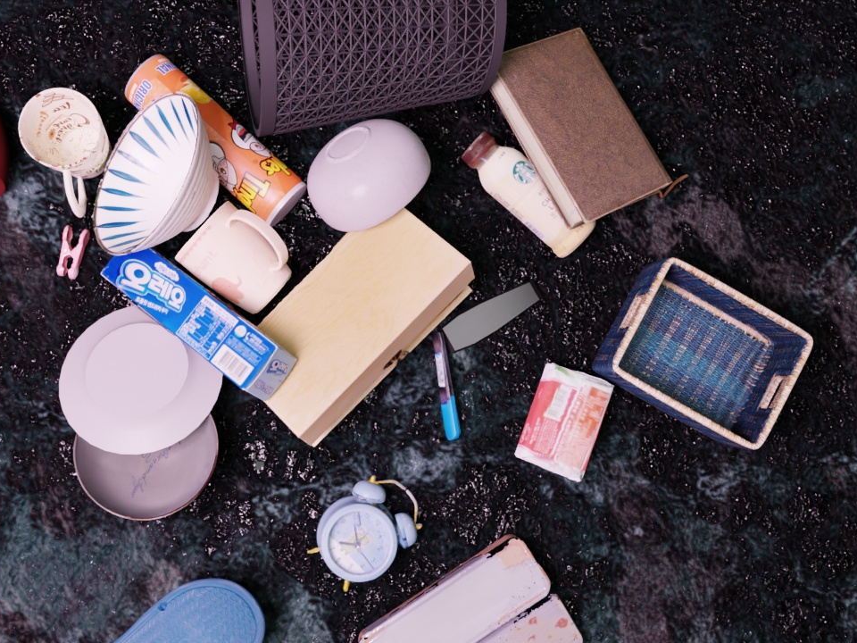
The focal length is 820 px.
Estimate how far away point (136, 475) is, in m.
0.836
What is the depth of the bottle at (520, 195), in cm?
91.2
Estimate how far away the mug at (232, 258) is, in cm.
86.7
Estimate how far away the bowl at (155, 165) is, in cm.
84.3
